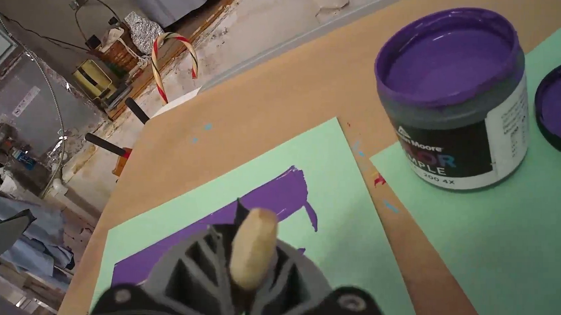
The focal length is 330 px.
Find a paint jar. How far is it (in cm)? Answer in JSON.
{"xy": [452, 69], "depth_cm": 15.6}
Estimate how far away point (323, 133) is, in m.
0.273
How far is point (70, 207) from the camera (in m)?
1.293
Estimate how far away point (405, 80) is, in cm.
17.0
